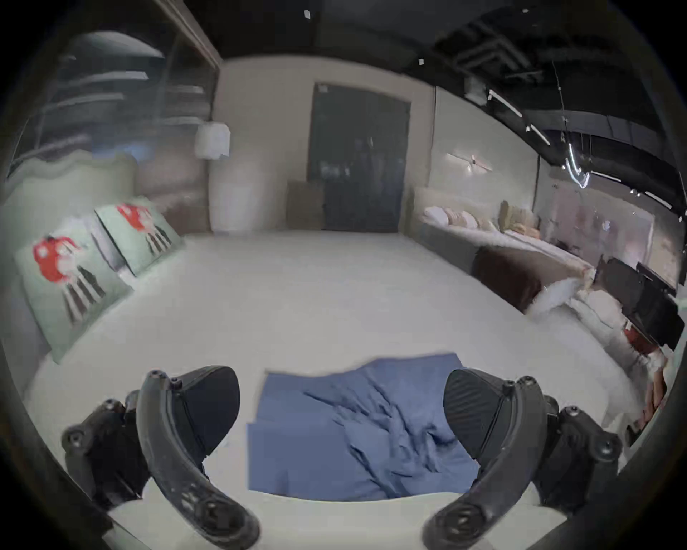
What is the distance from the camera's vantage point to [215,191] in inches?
85.67

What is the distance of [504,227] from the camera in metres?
3.333

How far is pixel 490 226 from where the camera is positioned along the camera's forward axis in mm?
2735

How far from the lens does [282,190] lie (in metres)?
2.456

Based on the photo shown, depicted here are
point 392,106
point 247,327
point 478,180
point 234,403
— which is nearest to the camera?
point 234,403

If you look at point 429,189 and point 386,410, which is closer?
point 386,410

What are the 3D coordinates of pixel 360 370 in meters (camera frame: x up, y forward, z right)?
(-0.176, 0.346, 0.029)

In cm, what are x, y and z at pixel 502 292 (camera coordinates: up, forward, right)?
(-14.8, 138.1, 133.6)

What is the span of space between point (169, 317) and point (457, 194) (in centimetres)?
389.4

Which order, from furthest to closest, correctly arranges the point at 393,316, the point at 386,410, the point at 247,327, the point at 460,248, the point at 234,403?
the point at 460,248
the point at 393,316
the point at 247,327
the point at 386,410
the point at 234,403

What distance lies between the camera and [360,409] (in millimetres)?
273

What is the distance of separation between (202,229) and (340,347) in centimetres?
254.0

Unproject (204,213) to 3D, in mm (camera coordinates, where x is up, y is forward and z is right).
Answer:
(771, 2104, -1767)

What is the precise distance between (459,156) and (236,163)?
3465 mm

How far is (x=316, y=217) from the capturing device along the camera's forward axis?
6.123ft

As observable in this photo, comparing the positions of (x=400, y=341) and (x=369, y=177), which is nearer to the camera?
(x=400, y=341)

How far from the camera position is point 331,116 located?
7.178ft

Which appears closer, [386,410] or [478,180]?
[386,410]

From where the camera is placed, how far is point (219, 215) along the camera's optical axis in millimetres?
2304

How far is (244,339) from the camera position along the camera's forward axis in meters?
0.391

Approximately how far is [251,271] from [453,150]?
11.826ft

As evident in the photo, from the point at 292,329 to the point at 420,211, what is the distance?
2.865 m

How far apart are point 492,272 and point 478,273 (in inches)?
6.84
